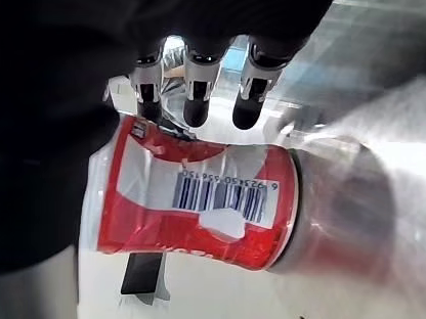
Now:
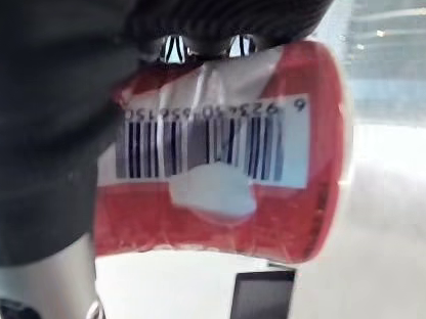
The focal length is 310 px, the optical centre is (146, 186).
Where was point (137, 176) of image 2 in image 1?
moved
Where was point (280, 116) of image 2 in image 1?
moved
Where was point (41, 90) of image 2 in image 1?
on the gripper
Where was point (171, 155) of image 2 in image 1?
moved
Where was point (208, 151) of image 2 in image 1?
moved
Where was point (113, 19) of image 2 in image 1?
on the gripper
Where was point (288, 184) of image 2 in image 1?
moved
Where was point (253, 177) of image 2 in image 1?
moved
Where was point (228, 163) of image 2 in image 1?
moved
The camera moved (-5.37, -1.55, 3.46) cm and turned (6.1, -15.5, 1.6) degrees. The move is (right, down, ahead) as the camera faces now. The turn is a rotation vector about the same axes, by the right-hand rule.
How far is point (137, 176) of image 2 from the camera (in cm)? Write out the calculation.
Same point in image 1: it moved, so can't triangulate
Depth ≈ 9.2 cm
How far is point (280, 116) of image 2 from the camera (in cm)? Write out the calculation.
Same point in image 1: it moved, so can't triangulate
Depth ≈ 8.0 cm
